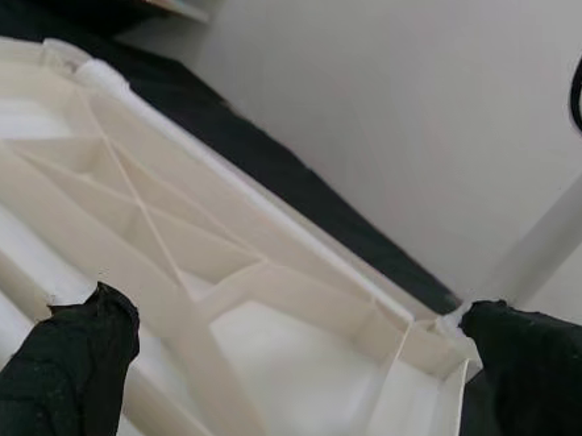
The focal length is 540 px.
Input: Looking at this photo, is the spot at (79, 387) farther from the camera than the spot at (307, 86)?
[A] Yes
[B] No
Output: B
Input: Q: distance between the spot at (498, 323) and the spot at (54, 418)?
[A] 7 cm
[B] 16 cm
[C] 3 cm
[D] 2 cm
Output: A
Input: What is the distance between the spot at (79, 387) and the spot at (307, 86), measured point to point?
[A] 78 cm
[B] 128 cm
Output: A
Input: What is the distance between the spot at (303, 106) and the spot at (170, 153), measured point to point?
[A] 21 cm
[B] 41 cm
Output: B
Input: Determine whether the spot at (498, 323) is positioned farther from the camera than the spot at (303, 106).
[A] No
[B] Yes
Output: A
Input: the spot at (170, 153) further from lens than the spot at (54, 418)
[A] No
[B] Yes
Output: B
